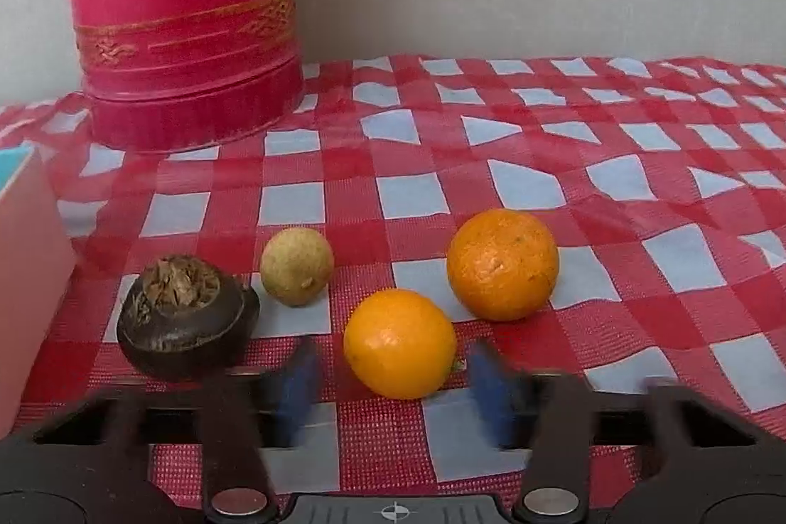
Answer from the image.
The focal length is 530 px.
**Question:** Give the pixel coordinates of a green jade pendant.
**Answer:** green jade pendant not visible

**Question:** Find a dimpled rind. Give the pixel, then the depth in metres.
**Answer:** (x=503, y=264), 0.166 metres

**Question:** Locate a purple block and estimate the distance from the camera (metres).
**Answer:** not in frame

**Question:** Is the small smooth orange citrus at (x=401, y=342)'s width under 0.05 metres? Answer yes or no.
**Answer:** yes

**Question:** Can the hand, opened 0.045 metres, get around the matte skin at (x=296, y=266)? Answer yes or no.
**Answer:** yes

